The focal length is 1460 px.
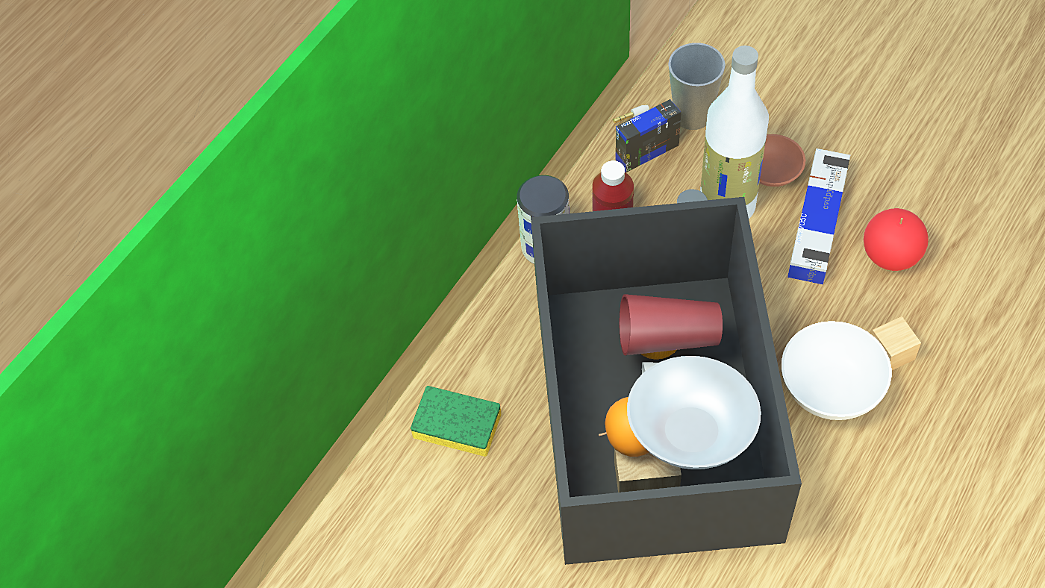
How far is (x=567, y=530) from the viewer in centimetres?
162.5

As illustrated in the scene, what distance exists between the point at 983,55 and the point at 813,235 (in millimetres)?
429

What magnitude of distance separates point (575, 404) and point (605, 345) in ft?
0.303

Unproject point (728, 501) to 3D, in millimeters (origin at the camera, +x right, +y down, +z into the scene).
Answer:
(225, 227, 1592)

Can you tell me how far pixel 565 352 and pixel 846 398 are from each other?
354 mm

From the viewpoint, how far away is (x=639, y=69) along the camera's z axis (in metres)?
2.921

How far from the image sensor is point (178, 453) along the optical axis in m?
2.052

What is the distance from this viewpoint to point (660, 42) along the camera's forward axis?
9.691 ft

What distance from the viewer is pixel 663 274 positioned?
1884 mm

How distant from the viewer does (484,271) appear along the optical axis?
105.83 inches

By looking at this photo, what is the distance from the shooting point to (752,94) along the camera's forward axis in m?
1.759

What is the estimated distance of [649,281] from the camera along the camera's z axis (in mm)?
1895

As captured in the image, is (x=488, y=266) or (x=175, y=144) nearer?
(x=488, y=266)

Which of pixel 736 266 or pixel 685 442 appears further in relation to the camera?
pixel 736 266

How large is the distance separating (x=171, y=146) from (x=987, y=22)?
1571mm

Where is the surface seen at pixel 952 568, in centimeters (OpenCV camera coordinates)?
(49.7, 31.7, 168.5)

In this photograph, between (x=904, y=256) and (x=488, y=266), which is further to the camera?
(x=488, y=266)
